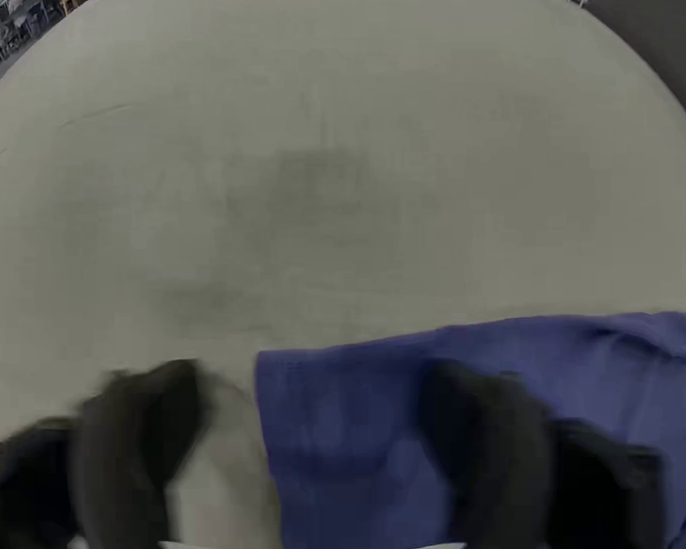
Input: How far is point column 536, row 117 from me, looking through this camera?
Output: around 17.6 cm
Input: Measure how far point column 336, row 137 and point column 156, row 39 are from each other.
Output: around 28.1 cm
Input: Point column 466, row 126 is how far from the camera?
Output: around 16.3 cm
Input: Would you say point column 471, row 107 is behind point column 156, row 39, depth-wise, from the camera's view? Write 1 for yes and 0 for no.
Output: 0
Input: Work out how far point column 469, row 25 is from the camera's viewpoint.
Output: around 22.9 cm
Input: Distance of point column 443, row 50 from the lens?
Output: around 19.7 cm
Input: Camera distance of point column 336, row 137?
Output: around 15.3 cm
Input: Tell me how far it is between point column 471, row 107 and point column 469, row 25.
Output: around 19.2 cm
